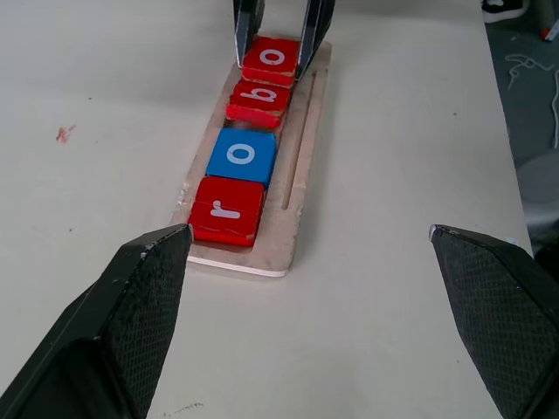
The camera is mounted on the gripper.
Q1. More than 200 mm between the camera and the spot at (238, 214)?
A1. no

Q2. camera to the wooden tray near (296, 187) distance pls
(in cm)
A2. Roughly 17.2 cm from the viewpoint.

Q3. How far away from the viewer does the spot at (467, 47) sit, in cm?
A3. 24.4 cm.

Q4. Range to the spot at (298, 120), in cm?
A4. It's roughly 19.5 cm from the lens.

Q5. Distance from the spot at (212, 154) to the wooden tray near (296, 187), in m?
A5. Around 0.045 m, point to point.

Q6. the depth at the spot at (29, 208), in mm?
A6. 165 mm, roughly.

